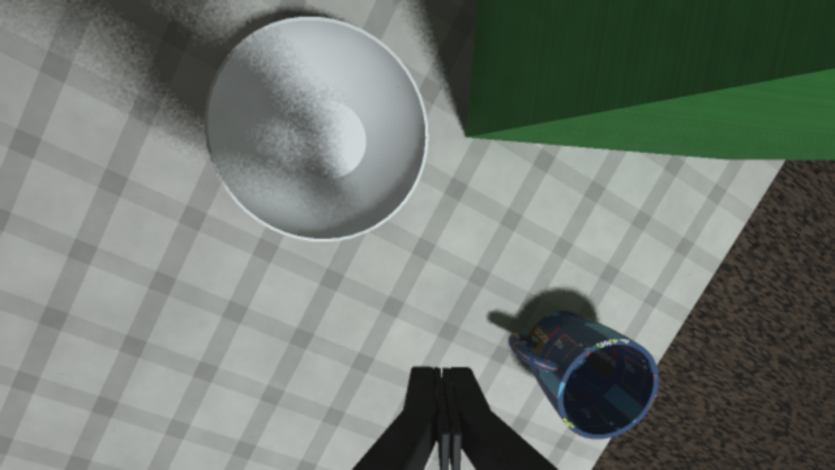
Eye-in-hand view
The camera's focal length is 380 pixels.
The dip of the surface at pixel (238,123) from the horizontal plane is 58 deg.
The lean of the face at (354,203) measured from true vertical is 37 deg.
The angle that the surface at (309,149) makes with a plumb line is 90 deg.
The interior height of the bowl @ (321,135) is 0.06 m.
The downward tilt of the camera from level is 75 deg.
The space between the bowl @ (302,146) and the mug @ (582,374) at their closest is 0.15 m.
